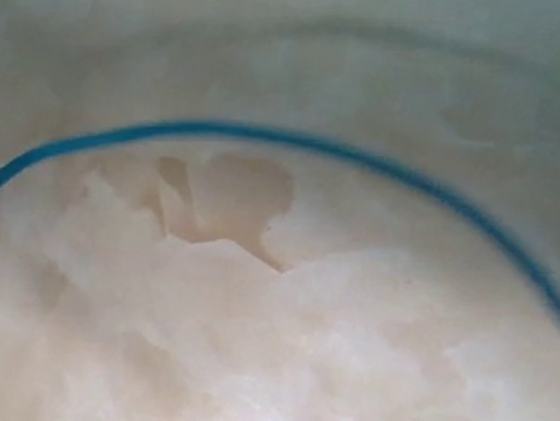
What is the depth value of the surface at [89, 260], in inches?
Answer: Approx. 7.9in
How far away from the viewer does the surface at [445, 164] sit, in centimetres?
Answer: Approx. 16.9cm
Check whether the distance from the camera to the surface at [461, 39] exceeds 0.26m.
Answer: No
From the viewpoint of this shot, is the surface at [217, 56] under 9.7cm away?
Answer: No
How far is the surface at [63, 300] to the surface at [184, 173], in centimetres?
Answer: Approx. 5.1cm
